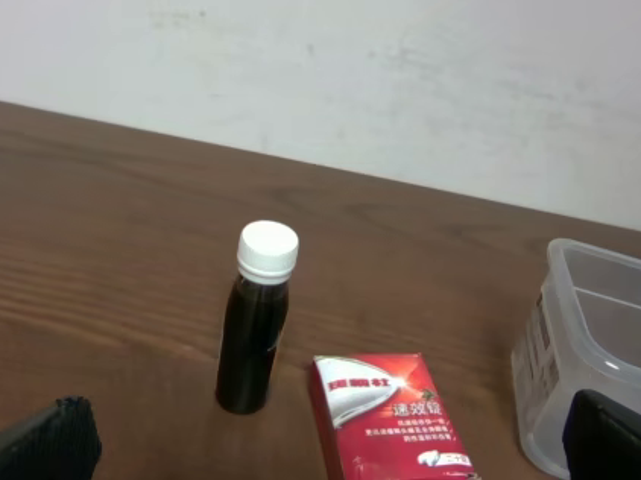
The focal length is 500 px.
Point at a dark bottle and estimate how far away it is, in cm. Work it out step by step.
Position in the image: (257, 310)
Edge pixels: (227, 312), (282, 323)
Apparent span = sqrt((282 - 227)^2 + (323 - 312)^2) = 56 px
Actual span: about 2.9 cm
Distance = focal length * actual span / apparent span = 500 * 2.9 / 56 = 25.9 cm
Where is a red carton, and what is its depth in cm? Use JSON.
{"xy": [398, 464], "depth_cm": 24.0}
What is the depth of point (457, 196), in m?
0.623
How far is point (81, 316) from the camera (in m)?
0.329
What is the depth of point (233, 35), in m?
0.535
